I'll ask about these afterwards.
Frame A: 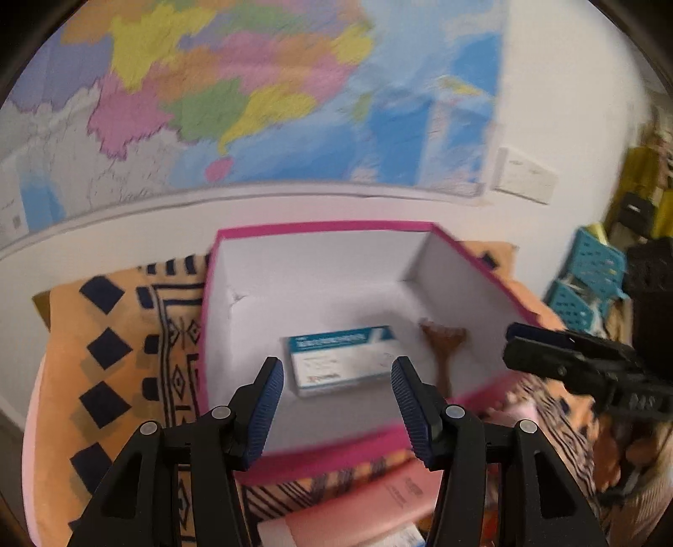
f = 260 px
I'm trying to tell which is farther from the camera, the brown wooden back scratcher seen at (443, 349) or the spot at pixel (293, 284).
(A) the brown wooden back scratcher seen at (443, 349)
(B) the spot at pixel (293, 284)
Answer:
(B)
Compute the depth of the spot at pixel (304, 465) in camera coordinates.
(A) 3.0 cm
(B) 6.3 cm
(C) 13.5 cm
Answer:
(C)
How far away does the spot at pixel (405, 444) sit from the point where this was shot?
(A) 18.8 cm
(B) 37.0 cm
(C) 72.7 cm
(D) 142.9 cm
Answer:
(A)
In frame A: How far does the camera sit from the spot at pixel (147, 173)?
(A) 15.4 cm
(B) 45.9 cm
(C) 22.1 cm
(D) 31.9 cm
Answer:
(C)
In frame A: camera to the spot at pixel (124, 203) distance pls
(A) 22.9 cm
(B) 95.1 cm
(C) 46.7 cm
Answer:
(A)
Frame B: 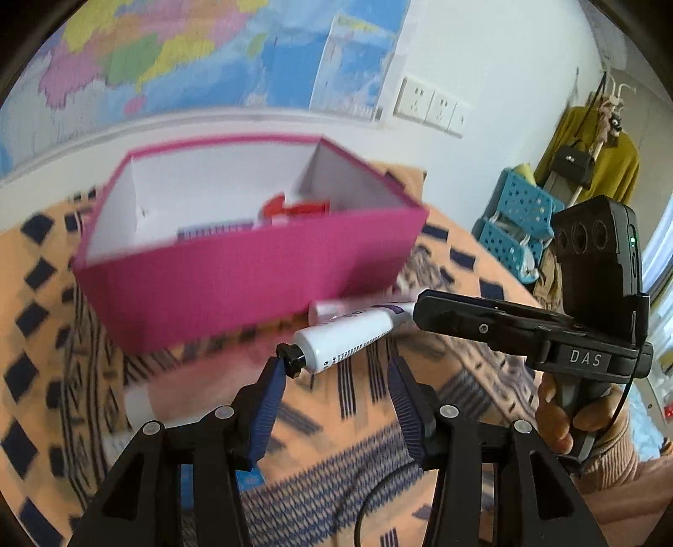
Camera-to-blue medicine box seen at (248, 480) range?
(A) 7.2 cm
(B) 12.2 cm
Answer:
(B)
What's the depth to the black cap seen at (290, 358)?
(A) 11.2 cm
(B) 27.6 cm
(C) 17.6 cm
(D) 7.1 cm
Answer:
(A)
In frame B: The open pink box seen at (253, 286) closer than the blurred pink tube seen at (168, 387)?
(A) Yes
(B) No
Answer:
(B)
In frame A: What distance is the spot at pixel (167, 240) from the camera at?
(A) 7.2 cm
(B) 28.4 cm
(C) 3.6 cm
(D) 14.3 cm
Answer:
(B)
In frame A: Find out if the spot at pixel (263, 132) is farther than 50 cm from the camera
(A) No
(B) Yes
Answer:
(A)
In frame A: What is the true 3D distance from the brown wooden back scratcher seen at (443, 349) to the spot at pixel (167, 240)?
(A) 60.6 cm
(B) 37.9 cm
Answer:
(B)
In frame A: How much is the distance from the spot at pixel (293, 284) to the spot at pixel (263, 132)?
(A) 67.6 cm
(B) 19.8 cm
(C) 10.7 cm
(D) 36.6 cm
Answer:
(B)
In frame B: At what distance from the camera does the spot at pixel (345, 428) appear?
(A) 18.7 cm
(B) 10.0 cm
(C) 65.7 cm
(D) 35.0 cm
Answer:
(A)
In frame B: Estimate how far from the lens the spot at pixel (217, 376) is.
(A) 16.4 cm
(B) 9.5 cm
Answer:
(A)
